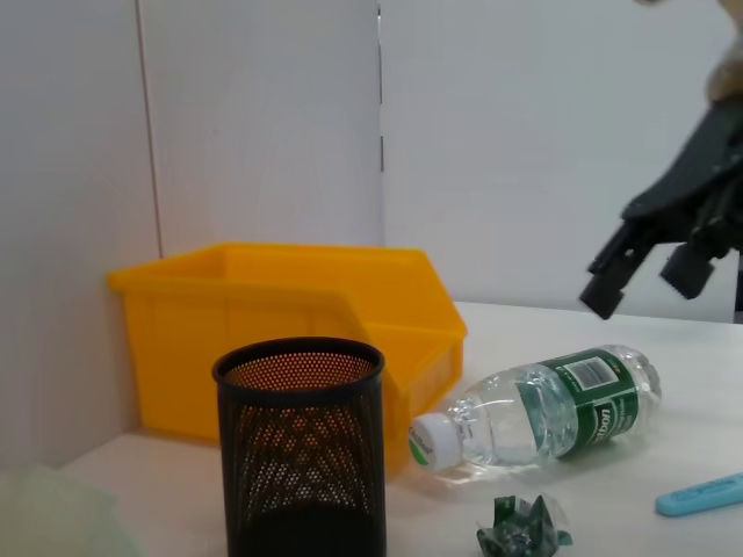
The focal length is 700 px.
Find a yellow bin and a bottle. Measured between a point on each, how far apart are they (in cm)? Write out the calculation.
Yellow bin: at (197, 306), depth ≈ 46.3 cm
Bottle: at (532, 412), depth ≈ 42.2 cm
Difference in the image plane ≈ 21.8 cm
Depth difference = 46.3 - 42.2 = 4.1 cm
Straight-line distance = √(difference in the image plane² + depth difference²) = √(21.8² + 4.1²) = 22.2 cm
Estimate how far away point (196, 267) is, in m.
0.557
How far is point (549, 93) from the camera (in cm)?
77.9
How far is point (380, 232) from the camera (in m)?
0.890
